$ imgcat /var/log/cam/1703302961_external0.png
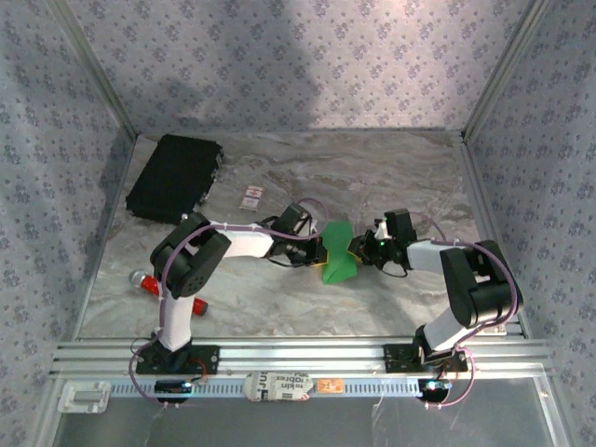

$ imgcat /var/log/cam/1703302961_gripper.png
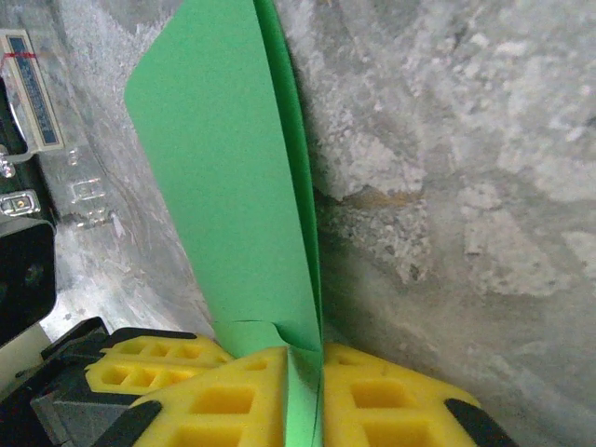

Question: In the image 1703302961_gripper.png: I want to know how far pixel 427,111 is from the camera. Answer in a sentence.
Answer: Pixel 427,111 sits 0.062 m from the camera.

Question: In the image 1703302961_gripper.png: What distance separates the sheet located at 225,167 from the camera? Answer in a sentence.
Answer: The depth of the sheet located at 225,167 is 0.111 m.

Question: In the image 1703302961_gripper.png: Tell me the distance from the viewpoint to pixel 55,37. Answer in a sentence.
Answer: The z-distance from the camera to pixel 55,37 is 0.220 m.

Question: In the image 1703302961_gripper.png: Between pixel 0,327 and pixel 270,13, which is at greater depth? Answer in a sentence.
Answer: Measured from the camera, the farther of pixel 0,327 and pixel 270,13 is pixel 0,327.

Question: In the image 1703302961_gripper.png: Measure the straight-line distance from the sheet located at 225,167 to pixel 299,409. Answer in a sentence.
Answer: The vector from the sheet located at 225,167 to pixel 299,409 has a length of 0.082 m.

